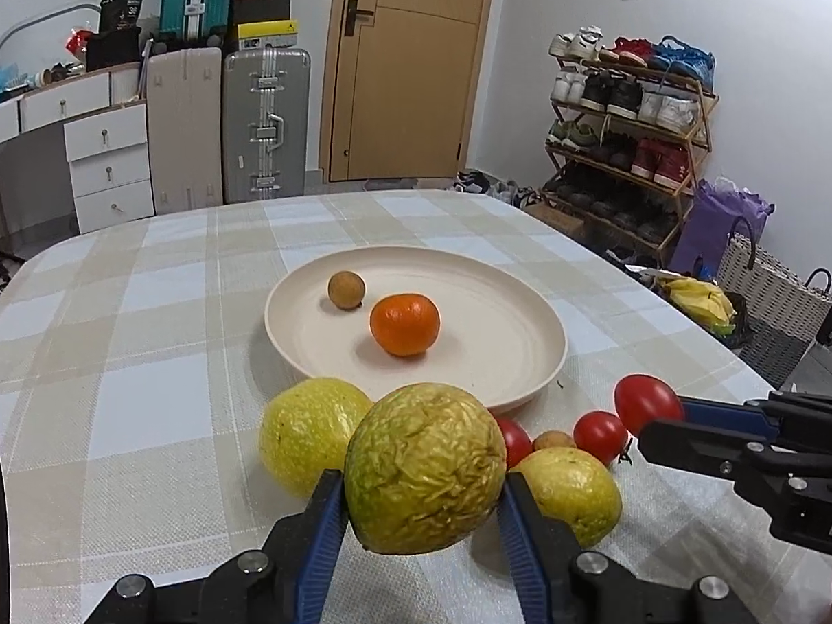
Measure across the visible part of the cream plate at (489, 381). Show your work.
Actual span ≈ 23.9 cm
Opposite edges: (264, 308), (568, 343)
Apparent span = sqrt((568 - 264)^2 + (343 - 308)^2) = 306 px
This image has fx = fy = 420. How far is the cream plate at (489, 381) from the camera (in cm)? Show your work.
Depth = focal length * actual span / apparent span = 420 * 23.9 / 306 = 32.8 cm
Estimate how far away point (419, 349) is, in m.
0.31
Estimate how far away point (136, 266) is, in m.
0.40
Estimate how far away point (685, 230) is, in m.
1.48
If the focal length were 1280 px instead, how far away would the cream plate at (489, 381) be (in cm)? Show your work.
Depth = focal length * actual span / apparent span = 1280 * 23.9 / 306 = 100.0 cm
